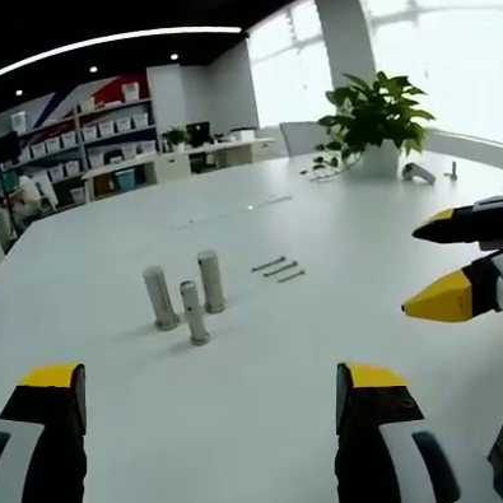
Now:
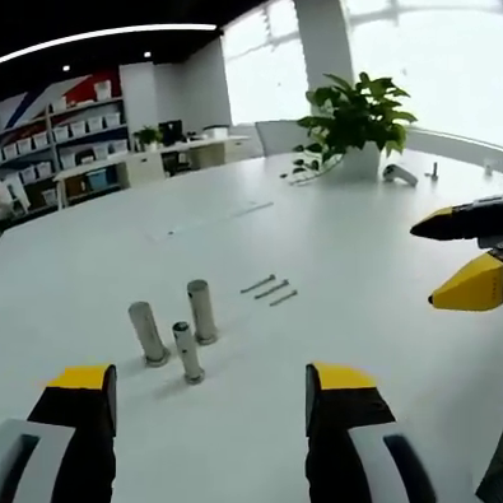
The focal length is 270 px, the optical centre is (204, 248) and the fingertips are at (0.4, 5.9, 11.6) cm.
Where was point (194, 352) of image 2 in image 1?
[200, 312]
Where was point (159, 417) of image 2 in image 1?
[166, 373]
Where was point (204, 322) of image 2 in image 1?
[213, 293]
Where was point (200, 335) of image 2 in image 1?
[209, 304]
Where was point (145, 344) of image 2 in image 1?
[158, 311]
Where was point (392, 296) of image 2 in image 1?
[402, 284]
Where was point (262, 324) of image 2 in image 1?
[269, 297]
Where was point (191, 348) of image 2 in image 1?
[197, 311]
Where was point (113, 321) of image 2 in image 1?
[130, 295]
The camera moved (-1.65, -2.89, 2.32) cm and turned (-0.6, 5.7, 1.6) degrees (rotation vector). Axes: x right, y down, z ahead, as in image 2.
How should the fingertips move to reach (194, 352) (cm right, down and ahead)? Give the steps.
In image 1: (200, 312)
Lens distortion: too large to triangulate
Estimated depth: about 20.4 cm
Right of the camera: about -0.8 cm
Down from the camera: about 8.3 cm
From the fingertips = (right, down, depth) - fingertips = (-0.8, 8.3, 20.4) - (0.4, 5.9, 11.6) = (-1.2, 2.4, 8.8) cm
Would the fingertips close on that exact spot? no
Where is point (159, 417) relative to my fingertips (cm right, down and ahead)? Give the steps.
In image 1: (166, 373)
Lens distortion: too large to triangulate
Estimated depth: about 18.4 cm
Right of the camera: about -3.6 cm
Down from the camera: about 13.5 cm
From the fingertips = (right, down, depth) - fingertips = (-3.6, 13.5, 18.4) - (0.4, 5.9, 11.6) = (-4.0, 7.6, 6.8) cm
Would the fingertips close on that exact spot? no
